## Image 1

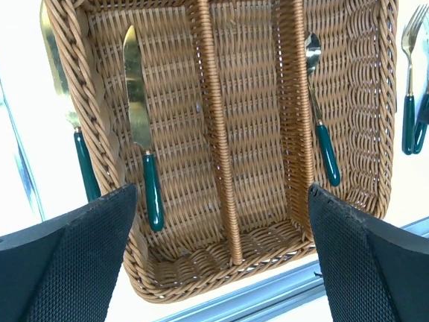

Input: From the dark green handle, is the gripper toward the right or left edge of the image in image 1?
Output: Left
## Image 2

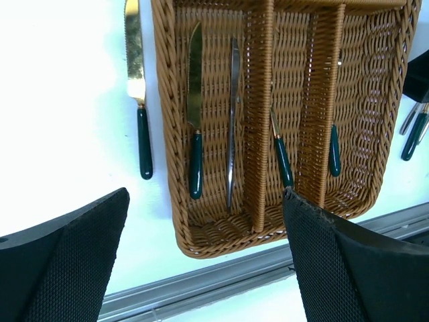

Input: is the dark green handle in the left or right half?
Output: Left
